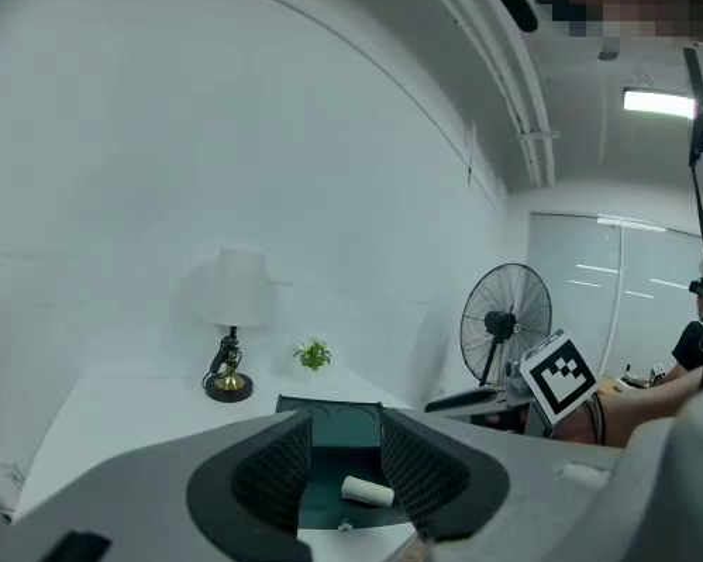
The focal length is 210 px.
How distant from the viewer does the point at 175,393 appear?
1.365 ft

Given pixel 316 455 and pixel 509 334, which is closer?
pixel 316 455

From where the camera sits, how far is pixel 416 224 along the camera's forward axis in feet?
3.654

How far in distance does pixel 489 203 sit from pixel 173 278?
248.8 centimetres

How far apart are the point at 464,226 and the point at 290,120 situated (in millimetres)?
1391

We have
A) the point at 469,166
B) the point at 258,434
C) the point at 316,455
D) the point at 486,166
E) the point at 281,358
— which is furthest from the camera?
the point at 486,166

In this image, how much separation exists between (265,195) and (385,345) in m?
0.864

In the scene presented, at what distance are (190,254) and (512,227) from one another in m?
3.165

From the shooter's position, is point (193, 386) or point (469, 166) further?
point (469, 166)

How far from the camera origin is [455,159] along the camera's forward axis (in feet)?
4.496

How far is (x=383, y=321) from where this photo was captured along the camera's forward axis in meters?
1.022

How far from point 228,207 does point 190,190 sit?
0.116 meters

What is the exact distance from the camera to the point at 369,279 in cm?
93.3

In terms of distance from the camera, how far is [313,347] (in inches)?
26.12

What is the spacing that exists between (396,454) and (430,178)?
1.370 meters

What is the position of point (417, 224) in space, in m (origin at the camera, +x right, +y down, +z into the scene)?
(0.359, -0.311, 1.123)

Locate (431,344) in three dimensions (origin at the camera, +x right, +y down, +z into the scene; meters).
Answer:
(0.558, 0.434, 1.376)

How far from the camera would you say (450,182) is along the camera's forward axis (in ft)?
4.361

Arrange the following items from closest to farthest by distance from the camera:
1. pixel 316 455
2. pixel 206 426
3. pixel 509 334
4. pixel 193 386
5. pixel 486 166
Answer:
pixel 316 455
pixel 206 426
pixel 193 386
pixel 509 334
pixel 486 166

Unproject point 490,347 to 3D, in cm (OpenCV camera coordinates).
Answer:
(96.8, 44.4, 127.2)

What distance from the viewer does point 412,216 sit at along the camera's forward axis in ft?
3.547

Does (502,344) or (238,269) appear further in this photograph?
(502,344)

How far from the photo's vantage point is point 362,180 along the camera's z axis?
33.61 inches
